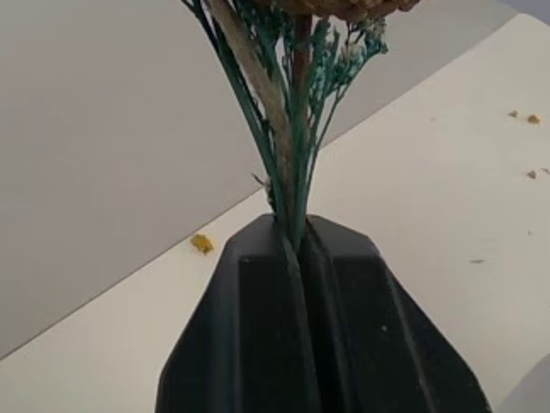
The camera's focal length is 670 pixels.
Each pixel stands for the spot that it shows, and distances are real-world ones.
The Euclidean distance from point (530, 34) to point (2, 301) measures 60.2 centimetres.
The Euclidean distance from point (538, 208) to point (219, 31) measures 42.7 centimetres.
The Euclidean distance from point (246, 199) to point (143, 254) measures 8.2 centimetres.
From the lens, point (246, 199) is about 42.6 centimetres away.
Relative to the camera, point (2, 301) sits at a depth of 33.1 centimetres.
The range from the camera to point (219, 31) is 10.1 centimetres.
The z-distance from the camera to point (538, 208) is 48.2 centimetres.
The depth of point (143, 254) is 37.5 centimetres.
